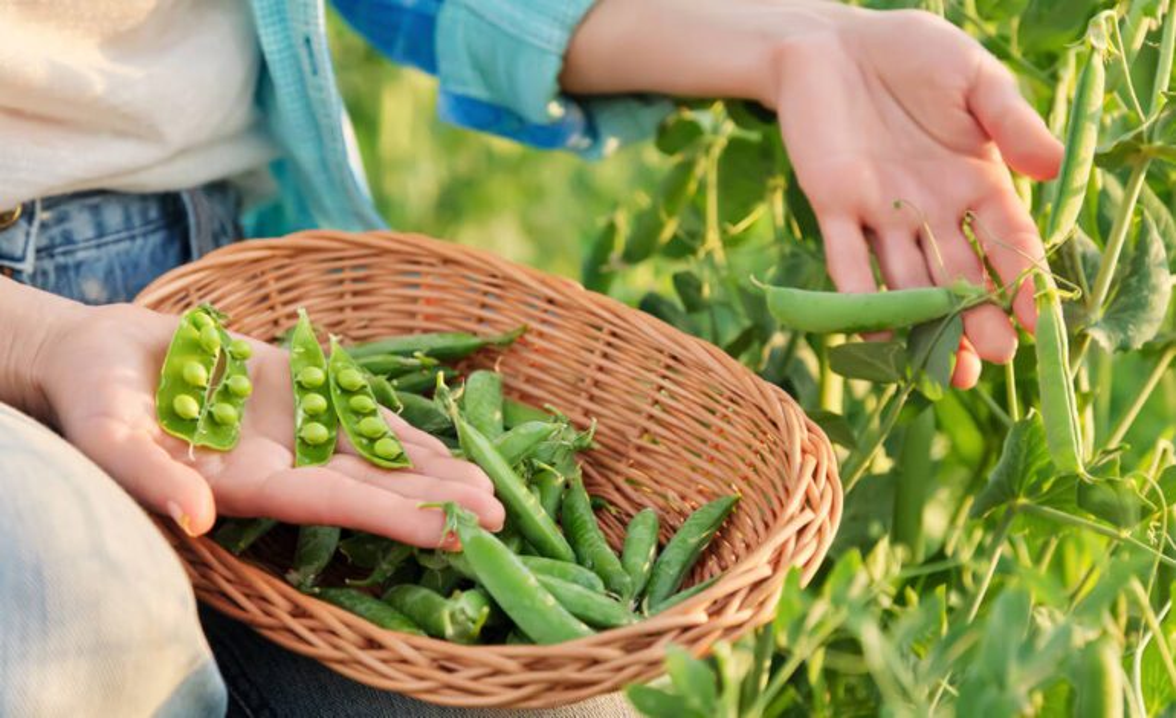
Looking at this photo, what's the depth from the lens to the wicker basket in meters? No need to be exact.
Approx. 0.90 m.
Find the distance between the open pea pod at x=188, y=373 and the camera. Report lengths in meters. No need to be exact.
Approx. 0.77 m.
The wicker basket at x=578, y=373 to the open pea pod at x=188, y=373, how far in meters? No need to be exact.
Approx. 0.20 m.
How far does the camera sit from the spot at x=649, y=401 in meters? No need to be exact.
Approx. 0.88 m.
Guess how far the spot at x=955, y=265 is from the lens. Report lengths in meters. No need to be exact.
Approx. 0.84 m.
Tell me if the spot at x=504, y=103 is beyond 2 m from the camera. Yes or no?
No.
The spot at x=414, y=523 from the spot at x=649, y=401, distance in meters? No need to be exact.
Approx. 0.17 m.
